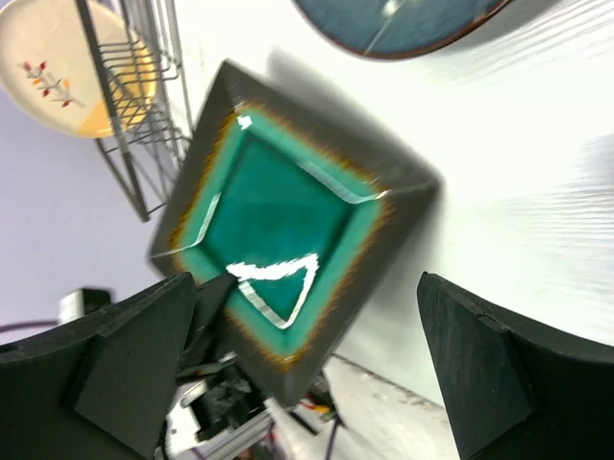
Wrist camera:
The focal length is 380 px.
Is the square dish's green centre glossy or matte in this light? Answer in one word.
Glossy
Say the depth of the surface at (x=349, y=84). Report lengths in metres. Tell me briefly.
0.254 metres.
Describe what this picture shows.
A square dark-rimmed dish with a glossy green centre is held up near a robot arm's gripper above a white surface, with a round blue-grey plate nearby and a cream plate in a wire rack.
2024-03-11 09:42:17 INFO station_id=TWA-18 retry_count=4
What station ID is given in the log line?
The station ID is TWA-18.
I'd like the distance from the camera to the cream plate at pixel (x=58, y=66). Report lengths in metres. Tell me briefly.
0.532 metres, roughly.
